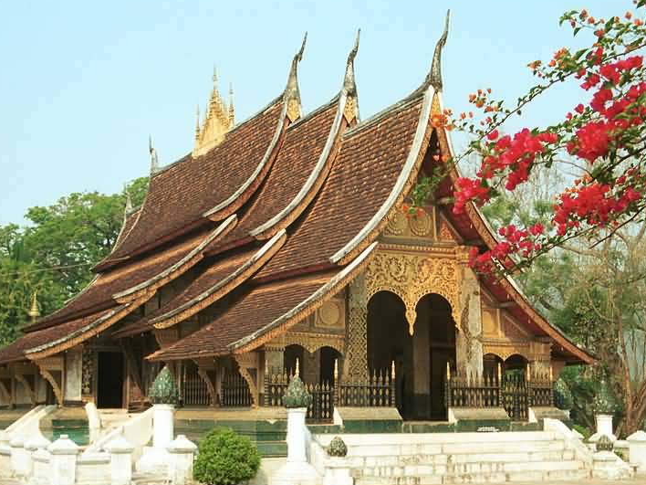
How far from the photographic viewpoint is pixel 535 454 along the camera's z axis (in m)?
15.5

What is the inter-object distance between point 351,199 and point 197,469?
560 cm

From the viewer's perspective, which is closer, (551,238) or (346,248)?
(551,238)

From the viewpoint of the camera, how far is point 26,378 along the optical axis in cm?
2196

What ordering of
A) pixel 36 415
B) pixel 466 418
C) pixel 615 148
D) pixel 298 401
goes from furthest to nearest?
pixel 36 415
pixel 466 418
pixel 298 401
pixel 615 148

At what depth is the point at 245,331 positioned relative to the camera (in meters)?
14.9

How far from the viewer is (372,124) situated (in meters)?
17.8

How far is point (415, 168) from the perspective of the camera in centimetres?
1582

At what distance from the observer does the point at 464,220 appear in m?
16.5

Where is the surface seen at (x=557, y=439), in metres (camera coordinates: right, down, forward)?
(3.84, 3.22, 16.42)

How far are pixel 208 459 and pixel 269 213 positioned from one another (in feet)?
20.6

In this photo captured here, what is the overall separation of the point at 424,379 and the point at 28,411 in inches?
346

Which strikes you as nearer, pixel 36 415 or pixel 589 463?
pixel 589 463

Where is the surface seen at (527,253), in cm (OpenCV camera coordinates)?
(126, 7, 621)

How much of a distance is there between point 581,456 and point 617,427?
44.0ft

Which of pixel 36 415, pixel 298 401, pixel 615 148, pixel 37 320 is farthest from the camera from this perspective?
pixel 37 320

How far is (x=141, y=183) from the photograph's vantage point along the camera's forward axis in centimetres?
4362

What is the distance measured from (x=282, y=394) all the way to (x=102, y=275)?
12.2 m

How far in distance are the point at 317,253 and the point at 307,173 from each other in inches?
124

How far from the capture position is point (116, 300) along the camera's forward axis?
18345mm

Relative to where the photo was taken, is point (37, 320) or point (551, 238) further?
point (37, 320)

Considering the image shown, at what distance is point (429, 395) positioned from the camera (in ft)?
58.9

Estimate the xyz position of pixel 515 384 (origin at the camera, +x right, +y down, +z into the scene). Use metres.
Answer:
(3.33, 2.46, 17.44)
